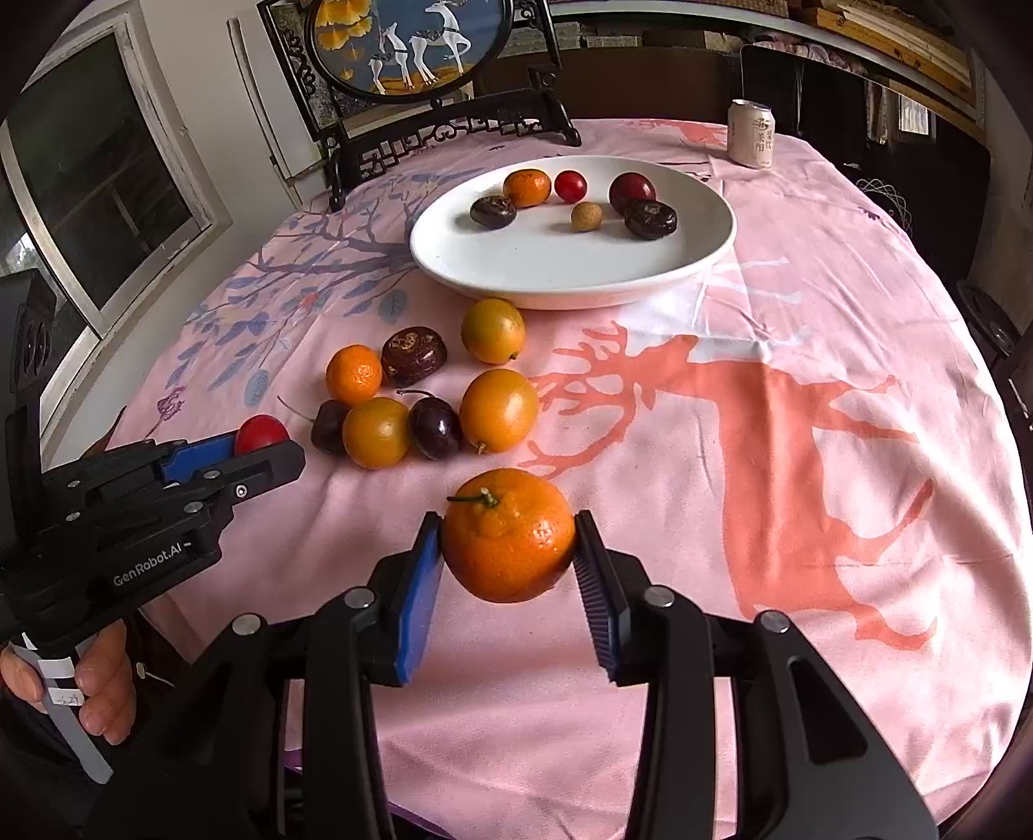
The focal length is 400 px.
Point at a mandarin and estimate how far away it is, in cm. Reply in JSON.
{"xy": [507, 534], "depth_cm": 10.3}
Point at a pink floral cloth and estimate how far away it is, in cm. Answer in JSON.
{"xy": [742, 452], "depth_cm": 16.7}
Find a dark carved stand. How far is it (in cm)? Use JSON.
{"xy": [451, 130], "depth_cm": 50.5}
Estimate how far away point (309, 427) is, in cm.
23.4
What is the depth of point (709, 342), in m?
0.210
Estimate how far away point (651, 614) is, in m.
0.072
